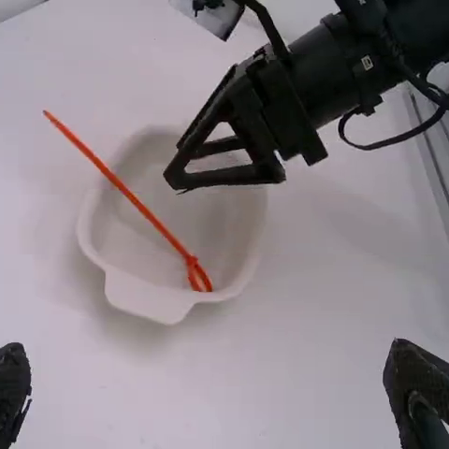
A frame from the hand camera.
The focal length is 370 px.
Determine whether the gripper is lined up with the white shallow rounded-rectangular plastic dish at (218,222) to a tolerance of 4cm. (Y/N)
N
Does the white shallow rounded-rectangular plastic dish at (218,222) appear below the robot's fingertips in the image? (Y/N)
N
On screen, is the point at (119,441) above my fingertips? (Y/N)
N
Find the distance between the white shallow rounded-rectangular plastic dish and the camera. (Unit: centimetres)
36.7cm
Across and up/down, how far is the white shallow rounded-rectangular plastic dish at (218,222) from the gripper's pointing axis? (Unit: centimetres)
right: 1.1cm; down: 8.3cm
